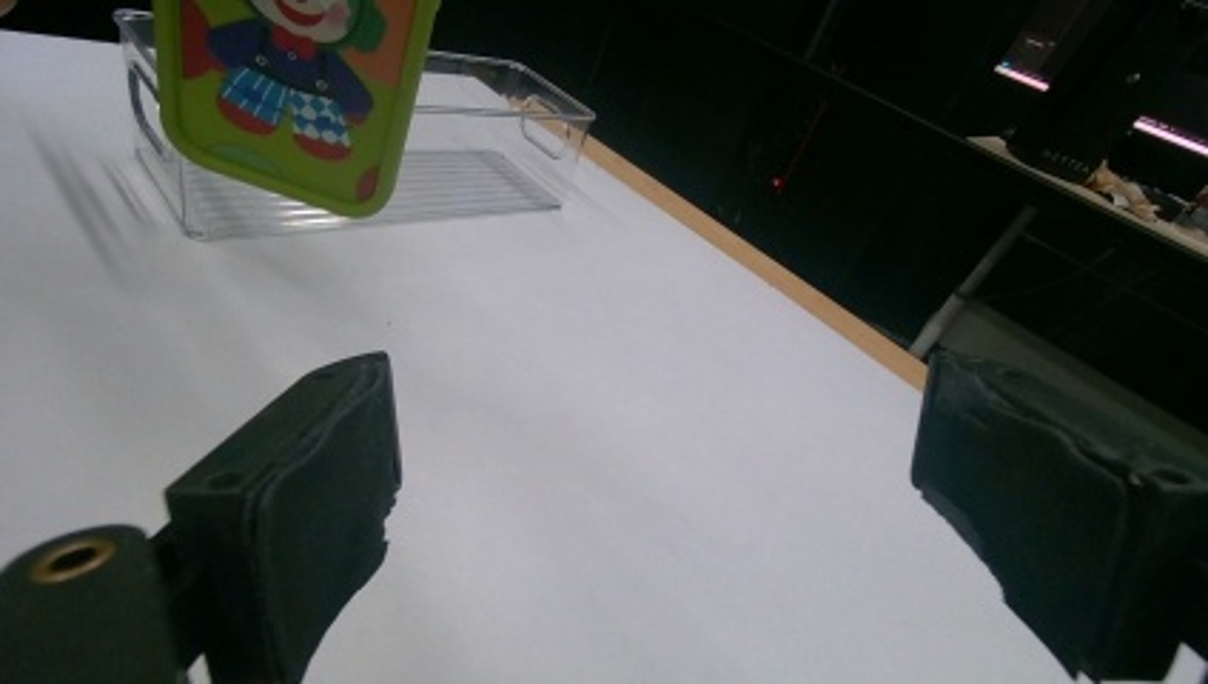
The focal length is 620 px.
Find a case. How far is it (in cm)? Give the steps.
Pixel: (292, 98)
Edges: (160, 108), (411, 108)
Span in pixels = 411 − 160 = 251 px
Physical span ≈ 7.9 cm
Depth = focal length × physical span / span in pixels = 620 × 7.9 / 251 = 19.5 cm
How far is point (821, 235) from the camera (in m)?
1.83
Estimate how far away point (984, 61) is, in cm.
134.6
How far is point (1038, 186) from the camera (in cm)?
97.2
